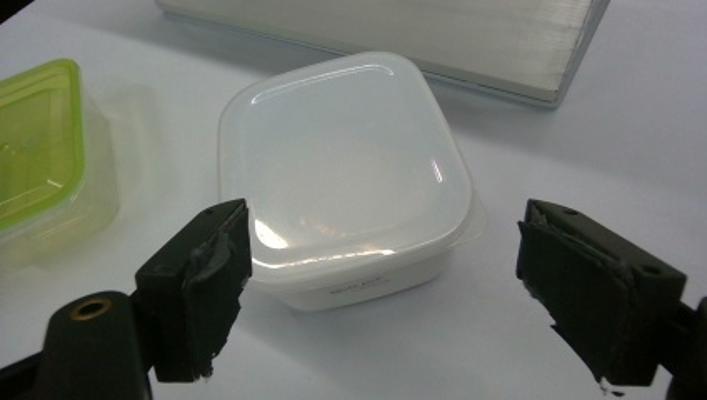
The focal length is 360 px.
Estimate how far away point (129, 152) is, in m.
0.288
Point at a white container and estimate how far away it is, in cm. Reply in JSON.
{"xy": [342, 157], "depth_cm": 17.1}
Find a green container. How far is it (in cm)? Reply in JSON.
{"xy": [32, 150], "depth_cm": 24.1}
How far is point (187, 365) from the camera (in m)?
0.067
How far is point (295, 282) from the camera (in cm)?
14.7
